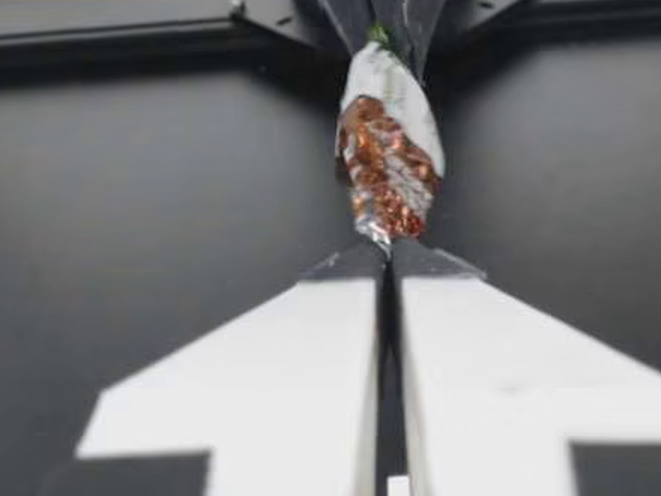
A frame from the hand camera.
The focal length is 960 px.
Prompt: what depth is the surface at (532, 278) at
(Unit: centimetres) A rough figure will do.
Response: I'd say 43cm.

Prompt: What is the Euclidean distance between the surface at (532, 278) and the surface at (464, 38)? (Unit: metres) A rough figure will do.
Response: Approximately 0.20m.

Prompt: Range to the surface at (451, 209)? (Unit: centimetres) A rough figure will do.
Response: Its depth is about 47cm.

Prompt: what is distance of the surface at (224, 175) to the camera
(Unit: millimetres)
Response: It's 520mm away.

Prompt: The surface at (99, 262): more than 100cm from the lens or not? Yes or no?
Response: no

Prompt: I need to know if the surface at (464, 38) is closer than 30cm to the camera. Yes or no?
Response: no

